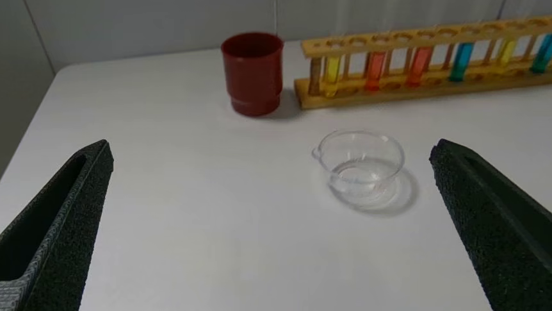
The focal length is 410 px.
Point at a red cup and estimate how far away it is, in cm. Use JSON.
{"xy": [261, 67], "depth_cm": 51.2}
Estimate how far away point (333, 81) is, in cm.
57.5
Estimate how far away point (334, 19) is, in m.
0.717
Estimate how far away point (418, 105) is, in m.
0.557
